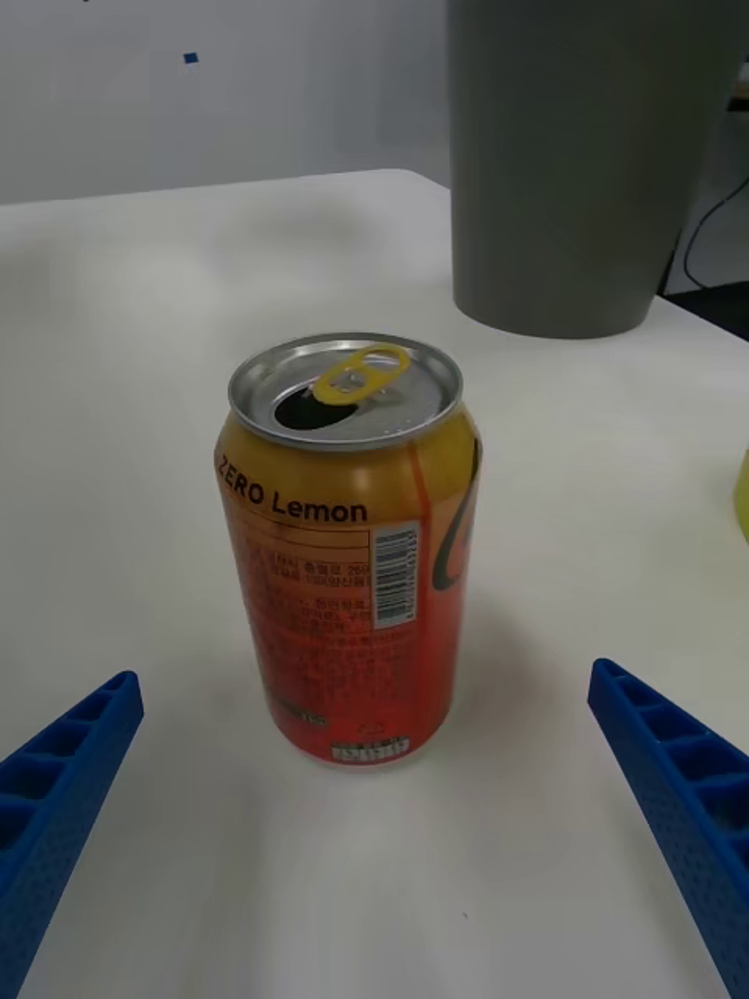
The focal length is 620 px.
### Teleop here, how wide is the can near 350,501 so I can set the jaws? Use a full sentence.
Side to side, the width of the can near 350,501 is about 60 mm.

### distance camera the can near 350,501
Use a full sentence.
The distance from the camera to the can near 350,501 is 127 mm.

